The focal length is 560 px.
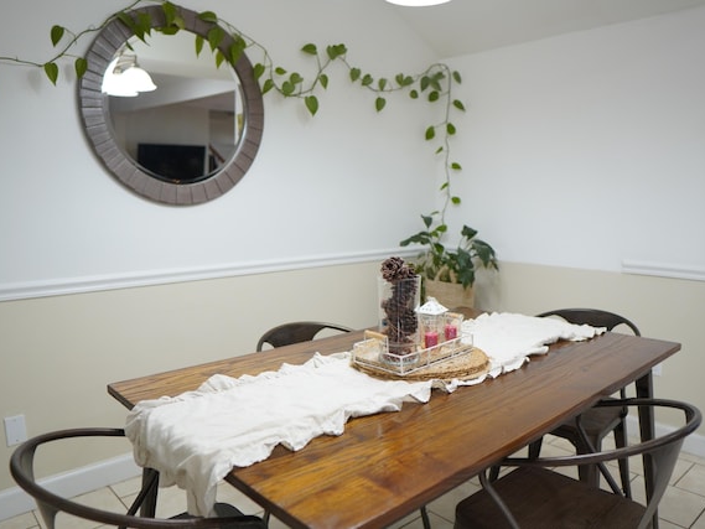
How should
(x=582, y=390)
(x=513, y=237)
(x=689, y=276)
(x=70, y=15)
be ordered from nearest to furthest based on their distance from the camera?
(x=582, y=390)
(x=70, y=15)
(x=689, y=276)
(x=513, y=237)

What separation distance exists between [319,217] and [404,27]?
4.47 ft

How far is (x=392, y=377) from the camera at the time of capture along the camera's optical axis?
160 cm

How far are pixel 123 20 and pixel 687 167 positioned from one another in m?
2.69

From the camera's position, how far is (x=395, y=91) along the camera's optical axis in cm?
356

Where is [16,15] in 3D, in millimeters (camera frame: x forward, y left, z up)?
(2153, 1269, 941)

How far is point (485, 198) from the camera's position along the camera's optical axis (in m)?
3.64

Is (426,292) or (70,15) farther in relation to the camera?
(426,292)

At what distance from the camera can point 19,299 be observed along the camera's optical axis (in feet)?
7.39

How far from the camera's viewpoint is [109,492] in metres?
2.48

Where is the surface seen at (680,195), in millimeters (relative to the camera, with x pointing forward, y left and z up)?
(2792, -1646, 348)

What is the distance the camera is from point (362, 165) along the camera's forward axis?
3425 mm

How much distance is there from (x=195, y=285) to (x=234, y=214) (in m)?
0.41

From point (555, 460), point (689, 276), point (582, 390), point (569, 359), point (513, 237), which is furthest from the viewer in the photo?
point (513, 237)

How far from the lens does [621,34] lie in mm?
2931

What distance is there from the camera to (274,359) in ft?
6.01

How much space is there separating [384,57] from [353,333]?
2.03 m

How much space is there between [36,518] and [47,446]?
27cm

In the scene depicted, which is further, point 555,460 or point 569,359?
point 569,359

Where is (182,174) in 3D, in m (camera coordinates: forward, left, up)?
(2.65, 0.79, 0.42)

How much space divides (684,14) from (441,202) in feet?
5.72

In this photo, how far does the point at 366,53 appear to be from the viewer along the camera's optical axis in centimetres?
336

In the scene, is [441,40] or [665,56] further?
[441,40]
